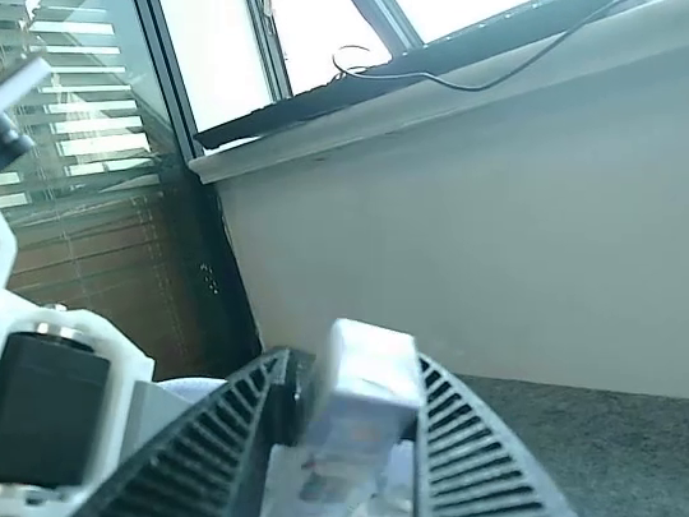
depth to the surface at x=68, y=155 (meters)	0.635
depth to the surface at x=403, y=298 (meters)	0.573
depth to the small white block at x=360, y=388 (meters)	0.102
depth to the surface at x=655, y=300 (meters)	0.415
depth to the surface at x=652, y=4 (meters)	0.329
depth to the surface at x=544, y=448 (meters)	0.418
